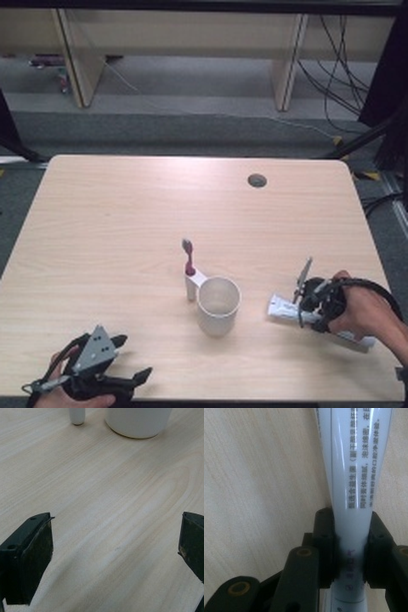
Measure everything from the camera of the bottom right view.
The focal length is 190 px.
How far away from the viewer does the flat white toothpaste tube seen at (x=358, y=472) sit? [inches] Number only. 2.5
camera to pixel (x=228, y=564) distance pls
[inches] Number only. 5.1
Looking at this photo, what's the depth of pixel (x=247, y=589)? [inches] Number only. 2.3
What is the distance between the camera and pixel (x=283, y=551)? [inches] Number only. 4.9
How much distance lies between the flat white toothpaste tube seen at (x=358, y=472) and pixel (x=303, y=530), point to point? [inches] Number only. 2.6
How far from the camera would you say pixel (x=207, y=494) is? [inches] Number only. 4.5
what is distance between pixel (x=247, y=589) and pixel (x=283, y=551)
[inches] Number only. 2.6
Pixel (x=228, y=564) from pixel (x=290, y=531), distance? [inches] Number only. 1.9
